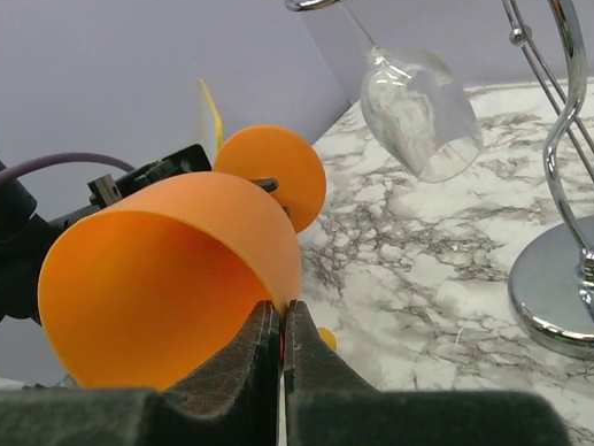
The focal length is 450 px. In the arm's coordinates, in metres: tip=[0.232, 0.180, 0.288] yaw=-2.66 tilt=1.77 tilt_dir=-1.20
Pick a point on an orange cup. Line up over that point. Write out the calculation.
Orange cup: pixel (153, 281)
Spot straight below the gripper: (283, 311)
Error right in the picture ≈ -0.051 m
Error up in the picture ≈ 0.028 m
Picture right, in the arm's axes = (cos(yaw), sin(yaw)) = (cos(-2.66), sin(-2.66)) = (-0.886, -0.463)
Picture up, in the arm's axes = (-sin(yaw), cos(yaw)) = (0.463, -0.886)
Move = error right · picture right + error up · picture up = -0.051 · (-0.886, -0.463) + 0.028 · (0.463, -0.886) = (0.058, -0.001) m
Goal = tip + move = (0.232, 0.180) + (0.058, -0.001) = (0.290, 0.179) m
Length of the move = √(0.058² + (-0.001)²) = 0.058 m
Already lined up (within 0.02 m)? 0.058 ≥ 0.02, so no
